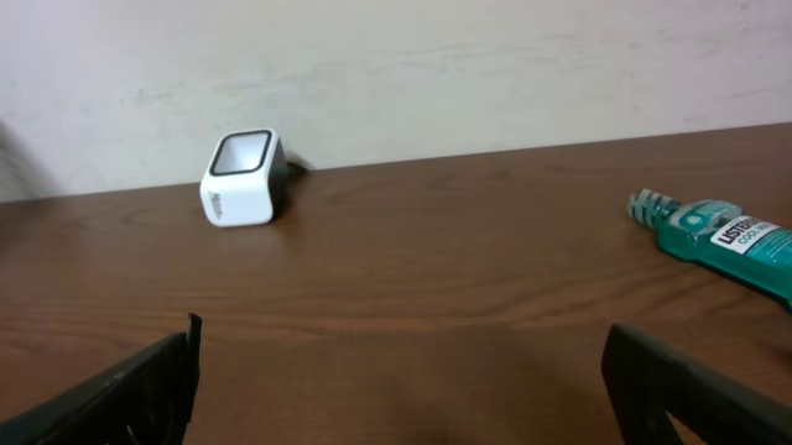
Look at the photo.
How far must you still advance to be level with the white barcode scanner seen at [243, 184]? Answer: 37.6 centimeters.
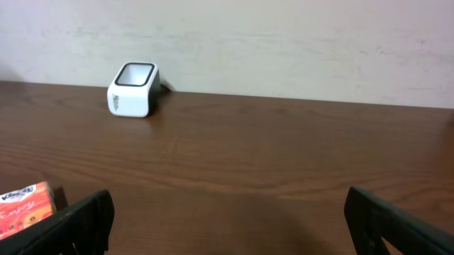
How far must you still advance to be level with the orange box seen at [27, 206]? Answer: 12.0 centimeters.
